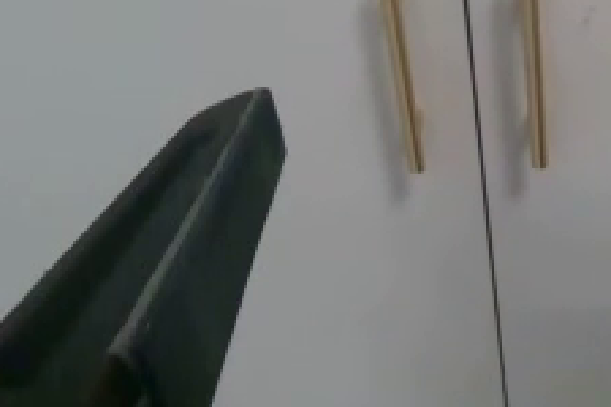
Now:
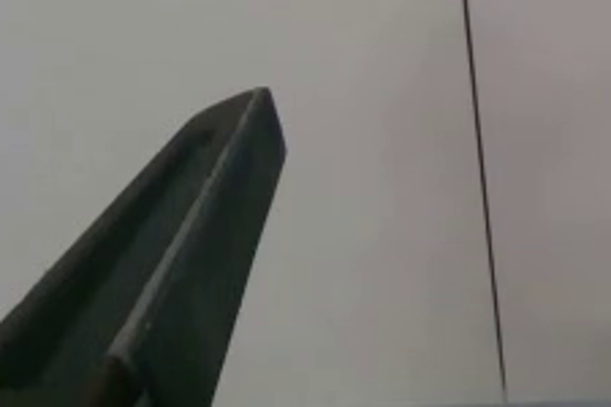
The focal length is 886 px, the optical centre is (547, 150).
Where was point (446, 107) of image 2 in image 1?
[469, 294]
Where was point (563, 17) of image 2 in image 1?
[569, 229]
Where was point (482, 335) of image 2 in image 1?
out of view
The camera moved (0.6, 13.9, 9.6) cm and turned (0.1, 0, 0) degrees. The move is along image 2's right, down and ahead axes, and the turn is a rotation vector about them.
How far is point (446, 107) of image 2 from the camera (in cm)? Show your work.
Match in image 1: (469, 294)
Lens distortion: small
Corrected for the turn = (469, 294) rotated by (-0.1, 0, 0) degrees = (469, 296)
Disparity in y = 296 - 107 = 189 px
Pixels from centre = 296 - 150 = 146 px
Depth = (focal length * move down - pixels from centre * move ahead) / disparity = (886 * 13.9 - 146 * 9.6) / 189 = (12315.4 - 1401.6) / 189 = 10913.8 / 189 = 57.7 cm
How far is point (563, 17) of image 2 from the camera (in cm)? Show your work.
Match in image 1: (569, 229)
Lens distortion: small
Corrected for the turn = (569, 229) rotated by (-0.1, 0, 0) degrees = (569, 231)
Disparity in y = 231 - 17 = 214 px
Pixels from centre = 231 - 150 = 81 px
Depth = (focal length * move down - pixels from centre * move ahead) / disparity = (886 * 13.9 - 81 * 9.6) / 214 = (12315.4 - 777.6) / 214 = 11537.8 / 214 = 53.9 cm
